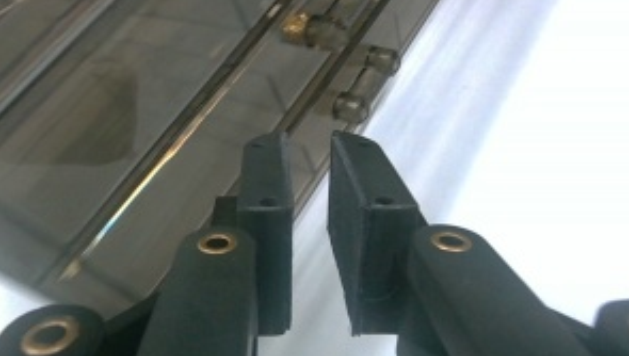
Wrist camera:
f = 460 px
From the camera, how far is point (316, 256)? 162 mm
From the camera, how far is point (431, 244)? 71 mm
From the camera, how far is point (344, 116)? 171 mm
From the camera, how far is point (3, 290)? 190 mm
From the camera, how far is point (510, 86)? 183 mm
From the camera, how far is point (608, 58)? 179 mm
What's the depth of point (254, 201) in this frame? 78 mm
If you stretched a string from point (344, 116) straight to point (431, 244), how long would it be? 105 mm
